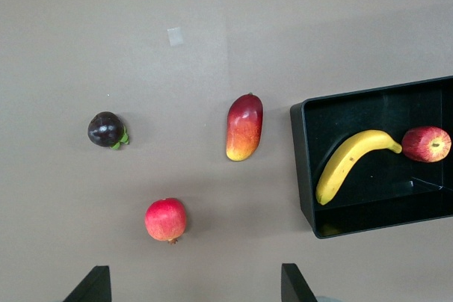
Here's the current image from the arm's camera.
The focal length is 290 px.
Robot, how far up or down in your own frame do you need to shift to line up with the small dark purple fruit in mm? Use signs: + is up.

88

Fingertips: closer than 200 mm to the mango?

No

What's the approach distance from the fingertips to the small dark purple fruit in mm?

343

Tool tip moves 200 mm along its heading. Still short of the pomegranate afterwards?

Yes

